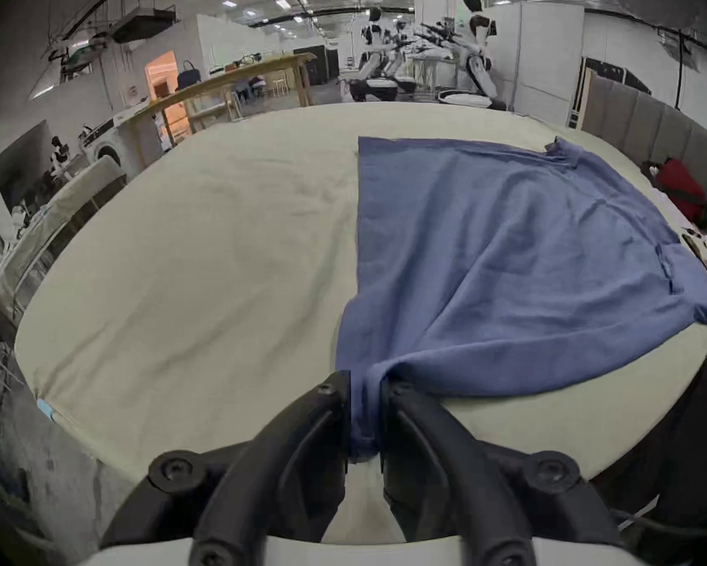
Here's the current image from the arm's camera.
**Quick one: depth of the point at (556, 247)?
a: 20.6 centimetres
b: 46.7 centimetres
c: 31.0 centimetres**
a

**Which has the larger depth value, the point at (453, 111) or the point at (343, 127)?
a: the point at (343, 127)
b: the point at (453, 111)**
b

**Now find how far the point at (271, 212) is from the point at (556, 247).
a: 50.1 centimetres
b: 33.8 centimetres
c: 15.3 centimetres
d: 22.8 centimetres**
b

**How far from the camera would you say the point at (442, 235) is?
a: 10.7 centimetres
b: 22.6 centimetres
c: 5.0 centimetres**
b

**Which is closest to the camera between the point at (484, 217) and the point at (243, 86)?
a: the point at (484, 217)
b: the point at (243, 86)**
a

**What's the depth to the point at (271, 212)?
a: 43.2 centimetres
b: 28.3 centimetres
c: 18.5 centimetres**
b

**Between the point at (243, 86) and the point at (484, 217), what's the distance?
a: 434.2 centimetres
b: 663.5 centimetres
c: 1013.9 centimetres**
b

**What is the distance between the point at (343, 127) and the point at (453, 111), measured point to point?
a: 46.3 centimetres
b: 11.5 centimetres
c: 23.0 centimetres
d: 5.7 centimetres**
a

